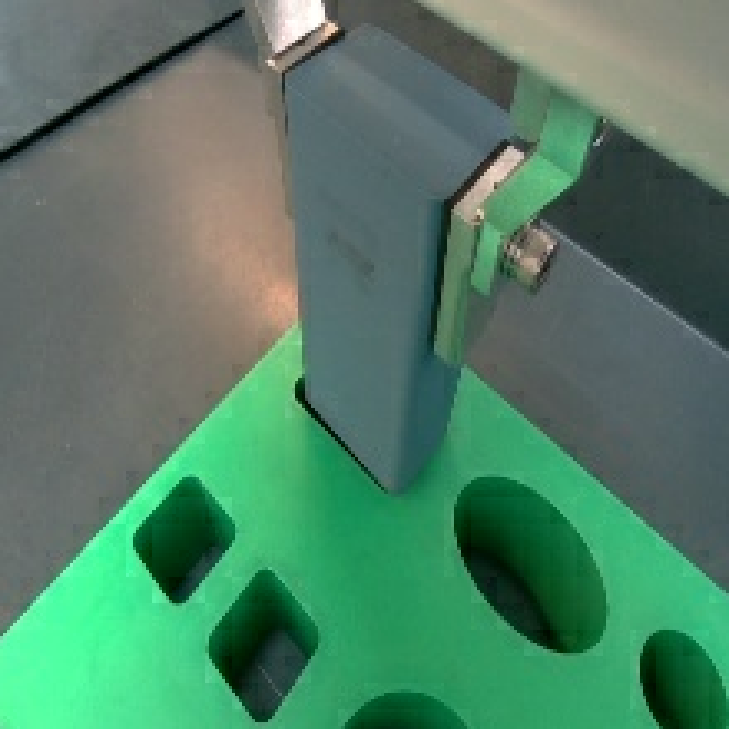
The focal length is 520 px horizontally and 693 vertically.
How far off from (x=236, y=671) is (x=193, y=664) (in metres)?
0.041

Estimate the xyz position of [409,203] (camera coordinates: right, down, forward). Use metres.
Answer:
(0.010, -0.026, 0.112)

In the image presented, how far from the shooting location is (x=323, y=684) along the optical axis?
15.5cm

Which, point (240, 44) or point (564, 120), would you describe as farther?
point (240, 44)

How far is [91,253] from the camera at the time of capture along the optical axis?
0.972ft

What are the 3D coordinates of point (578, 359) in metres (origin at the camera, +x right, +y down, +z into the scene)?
(0.116, -0.002, 0.281)

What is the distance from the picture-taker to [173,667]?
0.507 feet

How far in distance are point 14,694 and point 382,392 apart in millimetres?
127

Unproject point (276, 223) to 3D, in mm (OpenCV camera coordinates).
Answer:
(-54, -65, 316)

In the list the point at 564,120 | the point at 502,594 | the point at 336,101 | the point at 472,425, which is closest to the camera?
the point at 564,120

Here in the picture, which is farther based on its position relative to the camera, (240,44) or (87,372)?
(240,44)

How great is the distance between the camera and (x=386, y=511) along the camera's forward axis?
182 mm

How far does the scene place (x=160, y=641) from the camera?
0.158 meters

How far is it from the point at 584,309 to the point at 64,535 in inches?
11.02

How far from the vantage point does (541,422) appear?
0.858ft

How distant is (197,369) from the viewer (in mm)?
264

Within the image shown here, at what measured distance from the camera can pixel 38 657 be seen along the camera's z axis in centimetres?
15.4

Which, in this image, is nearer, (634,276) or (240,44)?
(634,276)

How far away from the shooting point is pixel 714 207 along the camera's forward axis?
262 millimetres

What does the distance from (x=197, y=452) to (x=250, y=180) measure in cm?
18.4

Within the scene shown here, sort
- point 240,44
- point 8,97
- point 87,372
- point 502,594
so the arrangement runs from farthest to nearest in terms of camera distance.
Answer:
1. point 240,44
2. point 8,97
3. point 87,372
4. point 502,594

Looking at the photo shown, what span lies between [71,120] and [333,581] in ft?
1.054
